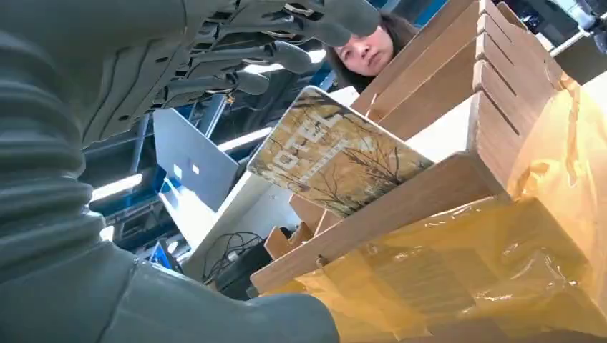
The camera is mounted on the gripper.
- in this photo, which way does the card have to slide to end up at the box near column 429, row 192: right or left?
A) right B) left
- A) right
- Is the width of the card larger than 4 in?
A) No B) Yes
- A) No
